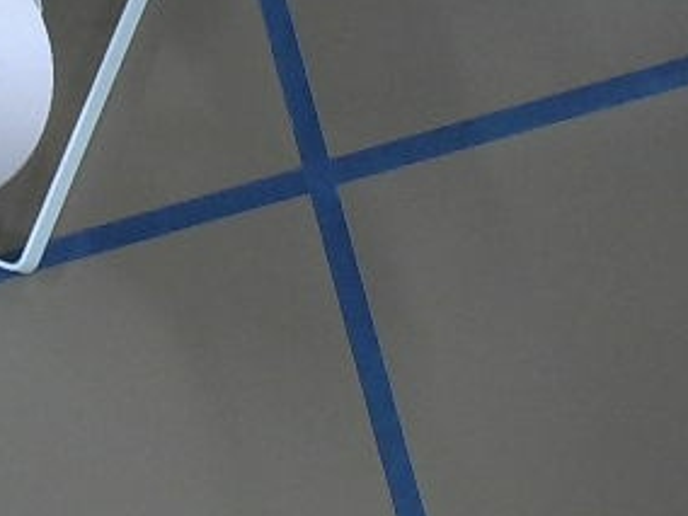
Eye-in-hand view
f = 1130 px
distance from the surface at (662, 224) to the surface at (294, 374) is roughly 13.9 centimetres
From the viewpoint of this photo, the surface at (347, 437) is 39.6 centimetres away.
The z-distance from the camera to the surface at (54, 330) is 40.8 centimetres.
